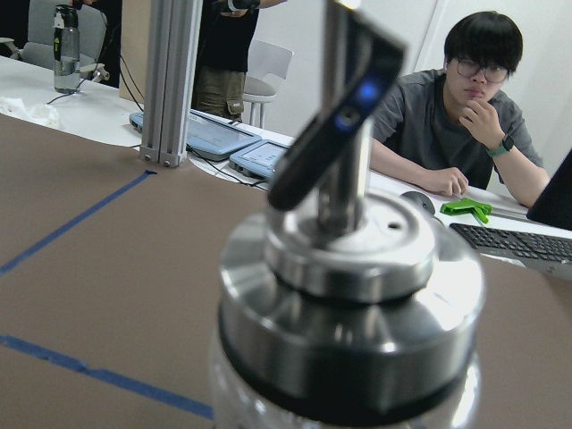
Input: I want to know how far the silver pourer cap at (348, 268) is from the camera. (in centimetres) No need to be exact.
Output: 14 centimetres
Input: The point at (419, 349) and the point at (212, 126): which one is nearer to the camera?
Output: The point at (419, 349)
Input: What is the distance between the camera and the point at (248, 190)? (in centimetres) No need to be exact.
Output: 65 centimetres
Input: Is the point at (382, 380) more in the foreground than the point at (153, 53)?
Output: Yes
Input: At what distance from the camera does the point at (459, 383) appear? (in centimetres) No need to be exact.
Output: 15 centimetres
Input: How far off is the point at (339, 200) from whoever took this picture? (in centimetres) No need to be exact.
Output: 14 centimetres
